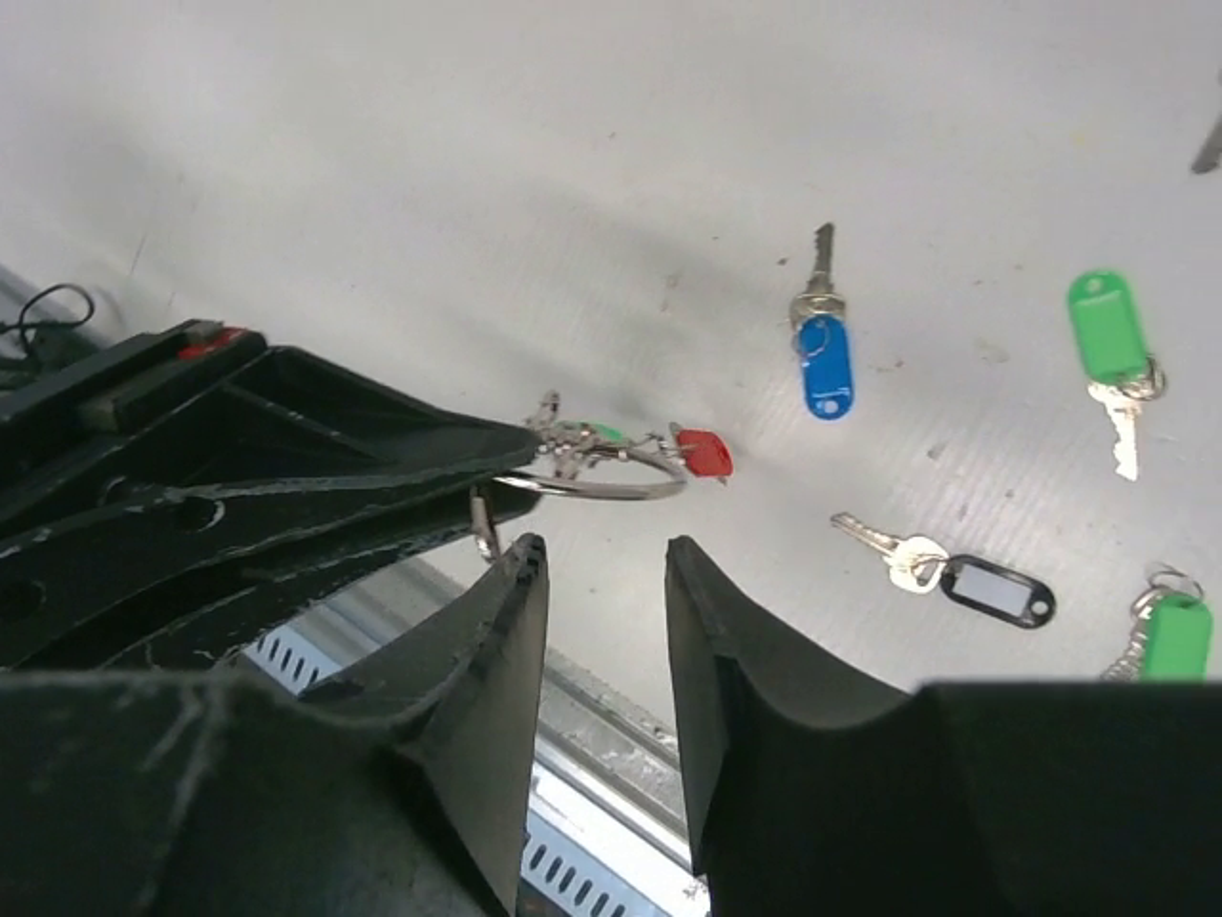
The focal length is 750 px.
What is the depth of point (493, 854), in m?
0.083
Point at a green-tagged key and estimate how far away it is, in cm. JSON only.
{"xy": [1108, 325], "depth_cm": 30.7}
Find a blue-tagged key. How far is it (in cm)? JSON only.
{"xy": [823, 365], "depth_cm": 34.6}
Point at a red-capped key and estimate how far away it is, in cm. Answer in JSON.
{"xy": [703, 451], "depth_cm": 35.4}
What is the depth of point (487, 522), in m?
0.186
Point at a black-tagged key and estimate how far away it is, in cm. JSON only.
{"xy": [993, 589], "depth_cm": 32.7}
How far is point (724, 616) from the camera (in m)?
0.100
